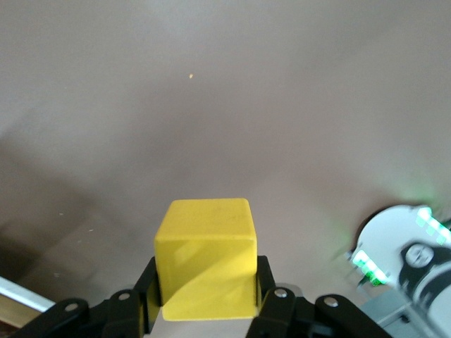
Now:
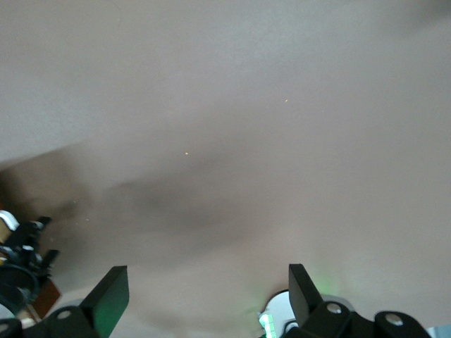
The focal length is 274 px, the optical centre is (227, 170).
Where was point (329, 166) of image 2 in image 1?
[401, 20]
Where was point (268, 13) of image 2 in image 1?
out of view
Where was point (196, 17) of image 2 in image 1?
out of view
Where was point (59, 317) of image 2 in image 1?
on the gripper
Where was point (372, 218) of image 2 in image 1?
out of view
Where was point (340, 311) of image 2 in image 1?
on the gripper
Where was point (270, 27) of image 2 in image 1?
out of view
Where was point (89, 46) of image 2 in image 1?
out of view
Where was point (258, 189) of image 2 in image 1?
[309, 96]
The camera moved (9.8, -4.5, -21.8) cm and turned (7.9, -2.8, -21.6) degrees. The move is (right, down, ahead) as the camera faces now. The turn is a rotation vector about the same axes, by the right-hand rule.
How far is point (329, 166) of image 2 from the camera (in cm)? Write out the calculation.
Match in image 1: (401, 20)
Lens distortion: small
With the camera's turn undone = (401, 20) rotated by (-7.9, 2.8, 21.6) degrees = (448, 135)
Parallax in x = 448 - 329 = 119 px
Pixels from centre = 448 - 227 = 221 px
Depth = (focal length · move right - pixels from centre · move ahead) / parallax = (274 · 9.8 - 221 · (-21.8)) / 119 = (2685.2 - (-4817.8)) / 119 = 7503 / 119 = 63.1 cm
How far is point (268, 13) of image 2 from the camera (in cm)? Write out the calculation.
Match in image 1: out of view, so can't triangulate
Depth by eye ≈ 52.5 cm
